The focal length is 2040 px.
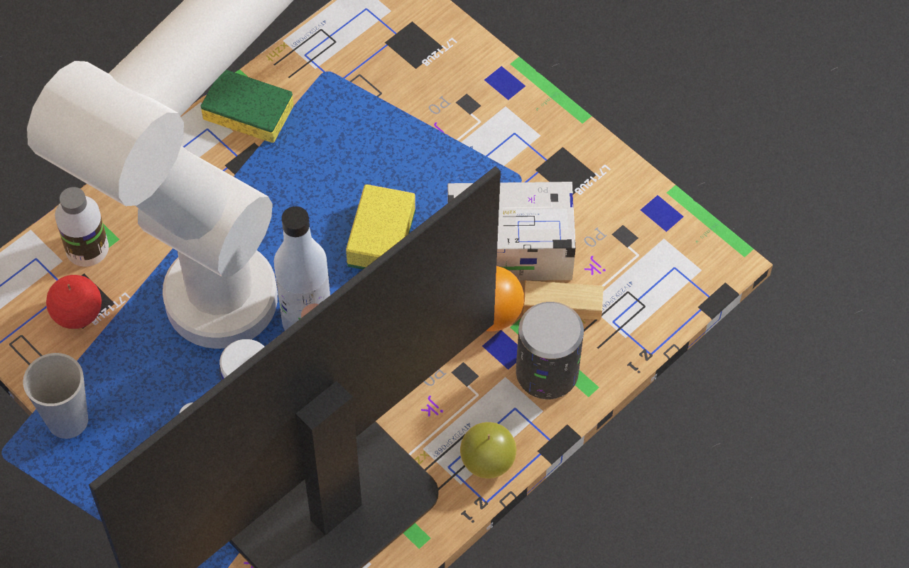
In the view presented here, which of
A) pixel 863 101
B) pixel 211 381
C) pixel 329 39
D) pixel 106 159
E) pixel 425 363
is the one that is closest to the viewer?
pixel 106 159

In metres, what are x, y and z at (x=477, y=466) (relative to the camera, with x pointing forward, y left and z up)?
(2.297, -0.026, -0.206)

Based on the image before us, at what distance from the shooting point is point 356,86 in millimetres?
2611

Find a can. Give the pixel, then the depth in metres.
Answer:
[549,350], 2.296 metres

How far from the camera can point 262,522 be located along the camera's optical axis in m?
2.296

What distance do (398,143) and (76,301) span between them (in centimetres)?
45.9

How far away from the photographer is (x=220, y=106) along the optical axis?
2.558 m

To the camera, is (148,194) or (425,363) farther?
(425,363)

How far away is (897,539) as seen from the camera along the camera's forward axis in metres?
3.221

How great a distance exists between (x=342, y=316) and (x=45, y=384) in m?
0.501

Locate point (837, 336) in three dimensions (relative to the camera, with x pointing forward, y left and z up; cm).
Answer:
(340.4, -64.0, -8.8)

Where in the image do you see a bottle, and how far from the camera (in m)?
[81, 228], 2.405 m

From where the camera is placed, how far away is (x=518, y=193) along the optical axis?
2.441 meters

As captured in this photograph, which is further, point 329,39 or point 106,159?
point 329,39

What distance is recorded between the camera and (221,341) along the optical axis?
2.399 metres

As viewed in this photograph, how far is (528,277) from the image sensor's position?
8.071 ft

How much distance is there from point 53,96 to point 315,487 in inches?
20.56

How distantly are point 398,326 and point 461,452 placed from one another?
26.1 centimetres

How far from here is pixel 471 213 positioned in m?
2.048
